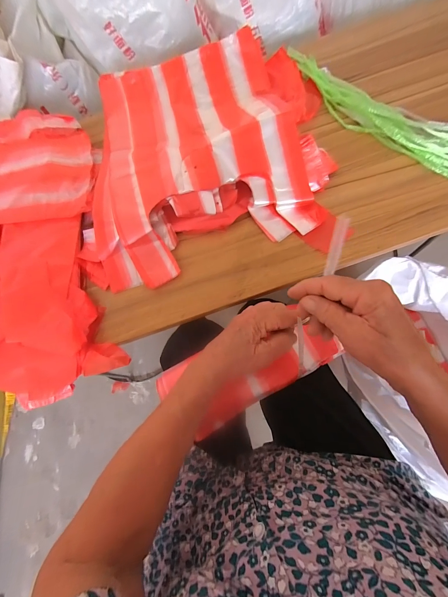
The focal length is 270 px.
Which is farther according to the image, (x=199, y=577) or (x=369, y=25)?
(x=369, y=25)

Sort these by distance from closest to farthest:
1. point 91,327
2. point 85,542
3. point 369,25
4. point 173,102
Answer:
point 85,542 → point 91,327 → point 173,102 → point 369,25

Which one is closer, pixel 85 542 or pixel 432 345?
pixel 85 542

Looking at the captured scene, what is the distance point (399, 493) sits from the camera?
0.302m

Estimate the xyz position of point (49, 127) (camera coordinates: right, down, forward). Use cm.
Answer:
(-31.5, -30.9, 48.2)

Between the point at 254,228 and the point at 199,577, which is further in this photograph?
the point at 254,228

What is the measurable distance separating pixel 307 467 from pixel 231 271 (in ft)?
0.892

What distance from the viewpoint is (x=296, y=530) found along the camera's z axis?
24.1cm

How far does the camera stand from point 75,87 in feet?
1.983

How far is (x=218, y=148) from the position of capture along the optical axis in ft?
1.287

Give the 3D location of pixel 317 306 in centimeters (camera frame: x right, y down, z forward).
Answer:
(8.8, 0.8, 25.2)

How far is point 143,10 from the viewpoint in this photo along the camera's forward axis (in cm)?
54.5

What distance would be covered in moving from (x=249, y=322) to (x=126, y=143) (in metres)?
0.417

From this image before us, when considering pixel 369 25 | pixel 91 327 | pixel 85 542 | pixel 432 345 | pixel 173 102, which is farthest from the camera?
pixel 432 345

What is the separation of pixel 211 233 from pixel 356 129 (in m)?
0.321

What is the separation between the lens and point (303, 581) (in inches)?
8.34

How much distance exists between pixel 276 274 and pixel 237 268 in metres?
0.059

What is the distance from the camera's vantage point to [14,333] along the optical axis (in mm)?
372

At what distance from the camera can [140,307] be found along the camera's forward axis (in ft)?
1.330

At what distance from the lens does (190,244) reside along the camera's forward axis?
426 mm

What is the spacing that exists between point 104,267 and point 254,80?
438mm

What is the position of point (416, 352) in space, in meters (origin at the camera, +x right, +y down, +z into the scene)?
(0.151, 0.042, 0.210)

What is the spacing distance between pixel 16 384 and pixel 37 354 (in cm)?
4.8
